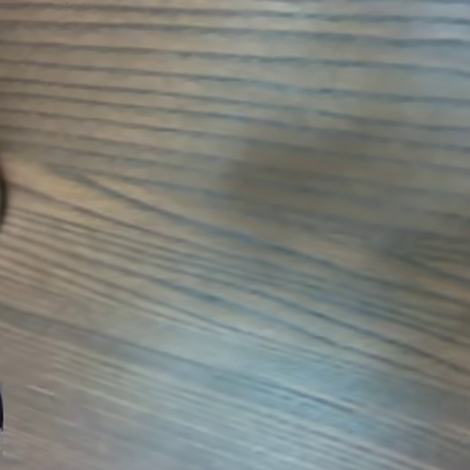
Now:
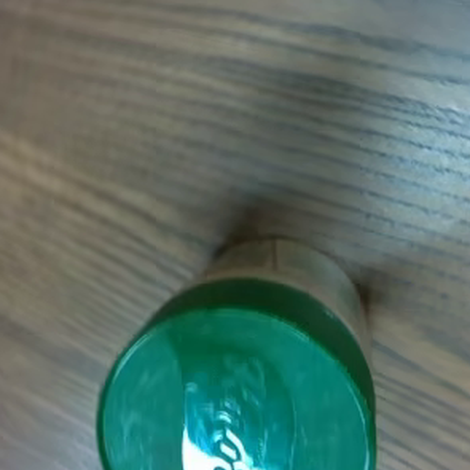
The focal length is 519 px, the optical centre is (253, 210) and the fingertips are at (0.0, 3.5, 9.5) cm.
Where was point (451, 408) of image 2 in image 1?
[88, 228]
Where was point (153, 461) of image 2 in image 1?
out of view
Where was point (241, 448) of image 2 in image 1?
out of view
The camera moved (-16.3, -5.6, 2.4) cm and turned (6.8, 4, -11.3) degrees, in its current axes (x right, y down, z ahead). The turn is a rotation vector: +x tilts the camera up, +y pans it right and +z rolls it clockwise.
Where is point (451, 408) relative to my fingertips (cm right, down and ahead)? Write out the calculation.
In image 1: (88, 228)
Lens distortion: small
Corrected for the turn = (88, 228) rotated by (-6.8, -4, 11.3) degrees = (39, 253)
Shift in x = 39 - 451 = -412 px
Pixels from centre = 39 - 253 = -214 px
Depth = (focal length * move right - pixels from centre * move ahead) / shift = (519 * (-16.3) - (-214) * 2.4) / (-412) = (-8459.7 - (-513.6)) / (-412) = -7946.1 / (-412) = 19.3 cm
Right of the camera = (x - centre x) * depth / focal length = (451 - 253) * 19.3 / 519 = 7.4 cm
Down from the camera = (y - centre y) * depth / focal length = (408 - 210) * 19.3 / 519 = 7.4 cm
From the fingertips = (right, down, depth) - fingertips = (7.4, 7.4, 19.3) - (0.0, 3.5, 9.5) = (7.4, 3.9, 9.8) cm
Would the fingertips close on that exact spot? no
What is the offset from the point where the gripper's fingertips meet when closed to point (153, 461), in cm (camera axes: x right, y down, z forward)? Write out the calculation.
In image 1: out of view, so can't triangulate
Depth ≈ 12.0 cm
Right of the camera = (x - centre x) * depth / focal length = (153 - 253) * 12.0 / 519 = -2.3 cm
Down from the camera = (y - centre y) * depth / focal length = (461 - 210) * 12.0 / 519 = 5.8 cm
From the fingertips = (right, down, depth) - fingertips = (-2.3, 5.8, 12.0) - (0.0, 3.5, 9.5) = (-2.3, 2.3, 2.5) cm
Would the fingertips close on that exact spot? no
